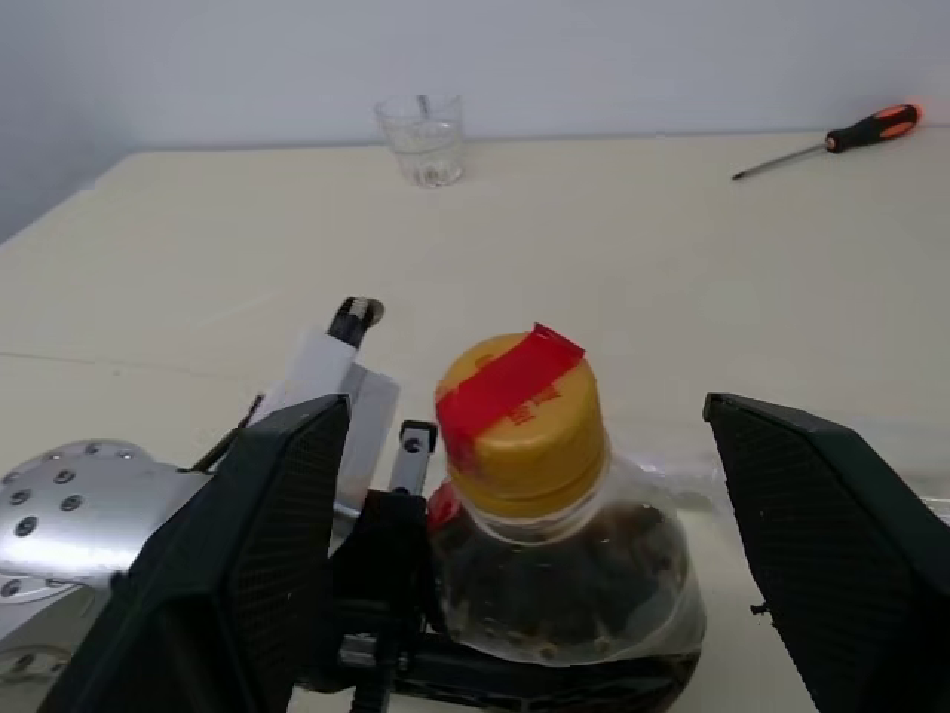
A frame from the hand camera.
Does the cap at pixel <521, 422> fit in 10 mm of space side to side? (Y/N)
N.

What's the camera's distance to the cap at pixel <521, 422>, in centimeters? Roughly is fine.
Approx. 9 cm.

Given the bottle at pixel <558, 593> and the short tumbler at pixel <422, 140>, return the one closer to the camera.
The bottle.

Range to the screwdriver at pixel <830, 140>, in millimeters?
Approx. 528 mm.

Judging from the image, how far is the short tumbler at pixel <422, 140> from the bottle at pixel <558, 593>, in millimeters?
Approx. 525 mm.

